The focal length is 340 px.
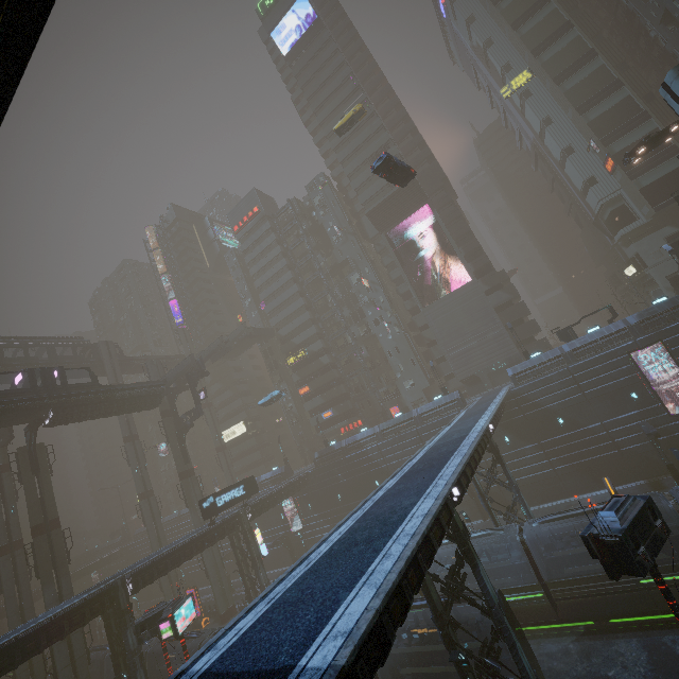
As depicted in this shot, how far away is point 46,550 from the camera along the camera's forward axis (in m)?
33.0

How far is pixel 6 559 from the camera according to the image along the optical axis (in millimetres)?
37750

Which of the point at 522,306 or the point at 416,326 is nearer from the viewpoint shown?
the point at 522,306

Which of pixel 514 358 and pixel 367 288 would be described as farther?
pixel 367 288

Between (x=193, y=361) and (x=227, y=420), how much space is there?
31131 millimetres

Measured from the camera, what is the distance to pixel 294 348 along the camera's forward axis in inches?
2562

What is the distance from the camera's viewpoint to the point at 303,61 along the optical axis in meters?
62.1

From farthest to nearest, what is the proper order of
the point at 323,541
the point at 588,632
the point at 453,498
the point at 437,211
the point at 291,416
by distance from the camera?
the point at 291,416, the point at 437,211, the point at 588,632, the point at 453,498, the point at 323,541

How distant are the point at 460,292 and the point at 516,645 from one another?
4350 cm

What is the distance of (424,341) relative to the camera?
5659 centimetres

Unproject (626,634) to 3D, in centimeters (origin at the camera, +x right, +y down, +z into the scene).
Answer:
(1613, 1660, 1908)

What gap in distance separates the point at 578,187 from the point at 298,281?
162ft

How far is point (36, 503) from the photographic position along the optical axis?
34000mm

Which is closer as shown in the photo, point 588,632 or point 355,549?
point 355,549

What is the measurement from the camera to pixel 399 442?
145 ft

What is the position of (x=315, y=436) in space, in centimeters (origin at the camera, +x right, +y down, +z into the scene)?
(-458, 1862, 6512)

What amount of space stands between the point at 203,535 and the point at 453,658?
2927cm

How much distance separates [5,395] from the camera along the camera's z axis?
31422mm

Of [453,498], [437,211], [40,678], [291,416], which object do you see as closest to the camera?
[453,498]

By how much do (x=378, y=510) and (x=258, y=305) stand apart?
209 feet

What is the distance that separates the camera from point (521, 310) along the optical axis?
1949 inches

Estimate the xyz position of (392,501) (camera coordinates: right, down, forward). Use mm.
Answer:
(2131, 6564, 13773)

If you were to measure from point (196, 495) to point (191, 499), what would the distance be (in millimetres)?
855
